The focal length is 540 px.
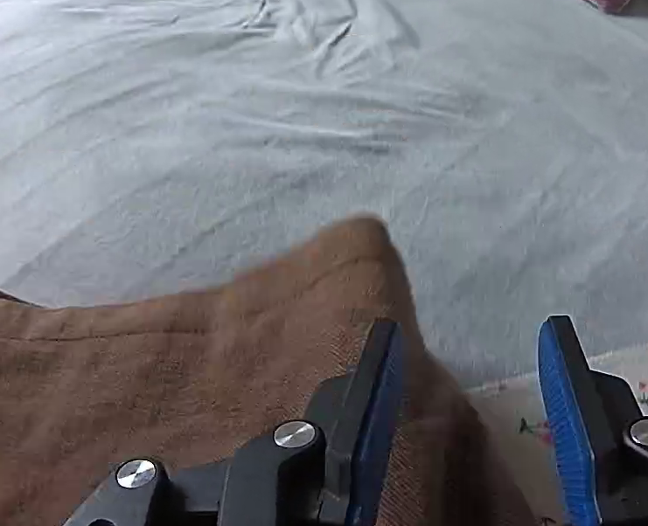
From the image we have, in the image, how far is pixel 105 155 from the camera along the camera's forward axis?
32.8 centimetres

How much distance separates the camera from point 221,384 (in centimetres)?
19.6

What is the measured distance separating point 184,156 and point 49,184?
0.09m

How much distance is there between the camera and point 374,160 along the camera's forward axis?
0.34 m

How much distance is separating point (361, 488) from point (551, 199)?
285 millimetres

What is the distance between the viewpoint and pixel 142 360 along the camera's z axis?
0.680 feet

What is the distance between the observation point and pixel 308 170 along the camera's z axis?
32.8 cm

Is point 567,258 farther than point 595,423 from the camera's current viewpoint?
Yes

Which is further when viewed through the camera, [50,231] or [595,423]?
[50,231]

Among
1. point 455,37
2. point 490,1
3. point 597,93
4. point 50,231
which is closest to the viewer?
point 50,231

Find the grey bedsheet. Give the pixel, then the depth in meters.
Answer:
(384, 105), 0.393 meters

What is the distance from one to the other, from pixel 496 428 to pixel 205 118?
0.28 m

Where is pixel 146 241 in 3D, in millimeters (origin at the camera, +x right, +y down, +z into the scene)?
(-95, -9, 276)

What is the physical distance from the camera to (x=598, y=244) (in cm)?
28.7

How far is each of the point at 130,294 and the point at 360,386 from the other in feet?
0.60

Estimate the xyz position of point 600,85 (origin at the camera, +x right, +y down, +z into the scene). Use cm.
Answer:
(26.2, -17.1, 44.9)

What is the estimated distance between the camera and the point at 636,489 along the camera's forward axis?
0.07m

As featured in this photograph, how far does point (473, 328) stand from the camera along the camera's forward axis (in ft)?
0.80
